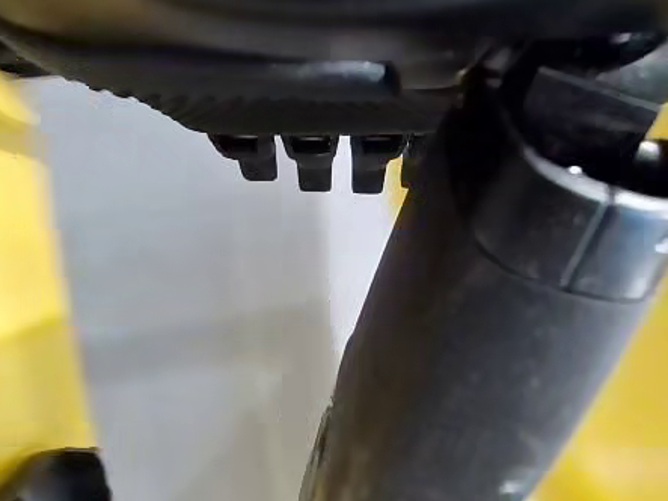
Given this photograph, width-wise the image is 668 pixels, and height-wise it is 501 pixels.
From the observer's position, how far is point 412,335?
0.071 meters

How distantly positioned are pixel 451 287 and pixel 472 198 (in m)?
0.013

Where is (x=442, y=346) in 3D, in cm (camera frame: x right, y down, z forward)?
(1.6, 1.4, 6.8)

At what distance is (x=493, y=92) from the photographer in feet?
0.190

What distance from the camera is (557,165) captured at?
0.059 metres

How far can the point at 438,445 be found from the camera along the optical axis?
0.074 metres

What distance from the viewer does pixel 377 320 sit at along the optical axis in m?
0.076

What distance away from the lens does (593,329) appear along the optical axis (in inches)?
2.41

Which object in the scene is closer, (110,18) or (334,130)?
(110,18)

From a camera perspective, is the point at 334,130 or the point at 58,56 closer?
the point at 58,56

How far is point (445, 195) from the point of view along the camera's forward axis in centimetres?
6.3

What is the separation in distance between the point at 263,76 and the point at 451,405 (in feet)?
0.180

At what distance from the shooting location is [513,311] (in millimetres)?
62

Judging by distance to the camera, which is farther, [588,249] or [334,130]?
[334,130]

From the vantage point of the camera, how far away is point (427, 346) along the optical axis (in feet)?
0.229

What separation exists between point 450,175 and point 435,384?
0.032 m

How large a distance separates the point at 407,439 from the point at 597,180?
4.9 cm

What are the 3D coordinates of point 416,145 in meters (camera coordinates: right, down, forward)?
(0.022, -0.027, 0.117)

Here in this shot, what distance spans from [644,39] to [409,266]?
0.042 meters

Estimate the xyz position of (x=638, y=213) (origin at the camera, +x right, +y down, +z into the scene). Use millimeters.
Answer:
(36, -4, 53)
